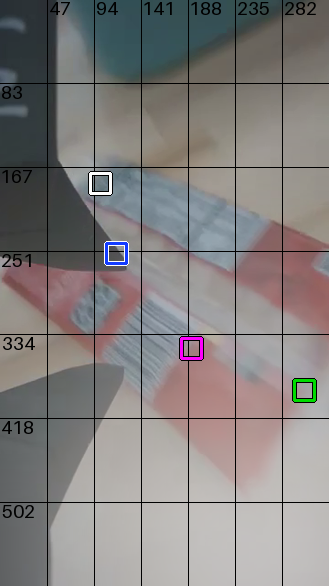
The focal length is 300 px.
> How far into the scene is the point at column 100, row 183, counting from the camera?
about 7.2 inches
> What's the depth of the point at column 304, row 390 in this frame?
about 4.6 inches
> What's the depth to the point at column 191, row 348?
about 4.7 inches
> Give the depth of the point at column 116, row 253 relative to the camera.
about 3.8 inches
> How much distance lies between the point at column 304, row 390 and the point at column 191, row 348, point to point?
about 1.9 inches
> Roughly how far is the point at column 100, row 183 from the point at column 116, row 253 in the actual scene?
about 4.1 inches
